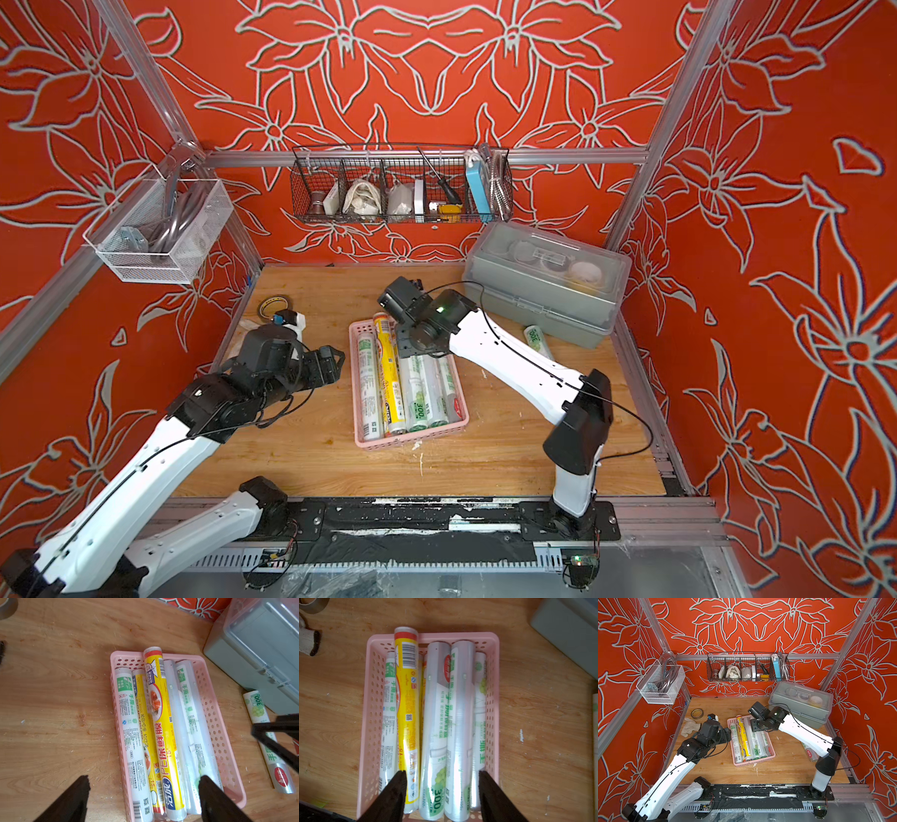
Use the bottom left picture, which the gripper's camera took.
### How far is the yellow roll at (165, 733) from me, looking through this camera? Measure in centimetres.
26.8

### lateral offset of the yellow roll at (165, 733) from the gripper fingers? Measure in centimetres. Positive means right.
4.5

